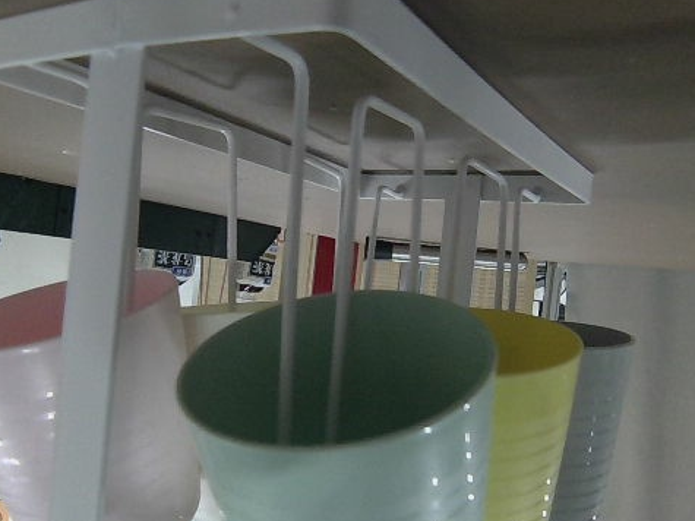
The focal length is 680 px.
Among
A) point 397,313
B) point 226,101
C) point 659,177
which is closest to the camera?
point 397,313

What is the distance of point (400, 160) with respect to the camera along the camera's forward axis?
34.1cm

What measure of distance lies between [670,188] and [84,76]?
0.269m

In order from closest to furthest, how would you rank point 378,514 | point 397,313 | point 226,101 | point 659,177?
point 378,514, point 397,313, point 226,101, point 659,177

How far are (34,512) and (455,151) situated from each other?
0.703 ft

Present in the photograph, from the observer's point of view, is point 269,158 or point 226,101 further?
point 269,158

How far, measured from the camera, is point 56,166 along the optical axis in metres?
0.493

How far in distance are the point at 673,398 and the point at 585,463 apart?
120.3 cm

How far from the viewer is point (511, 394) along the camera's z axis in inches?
7.60

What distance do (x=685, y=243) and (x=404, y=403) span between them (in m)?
0.446

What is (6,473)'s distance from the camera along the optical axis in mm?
195

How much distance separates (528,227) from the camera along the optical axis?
565 millimetres

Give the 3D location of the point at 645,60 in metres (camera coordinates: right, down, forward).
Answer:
(0.076, -0.051, 0.173)

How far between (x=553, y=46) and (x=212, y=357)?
4.61 inches

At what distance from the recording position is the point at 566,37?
164 mm

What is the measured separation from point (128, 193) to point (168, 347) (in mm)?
62

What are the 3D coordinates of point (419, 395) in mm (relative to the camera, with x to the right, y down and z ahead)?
(20, 38, 188)

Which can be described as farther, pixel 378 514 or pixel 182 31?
pixel 182 31

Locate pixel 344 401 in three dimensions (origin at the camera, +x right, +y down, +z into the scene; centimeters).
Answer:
(-0.1, 4.1, 19.7)

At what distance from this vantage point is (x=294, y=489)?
0.435ft

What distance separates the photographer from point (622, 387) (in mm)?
269

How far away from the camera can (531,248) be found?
75.0 centimetres
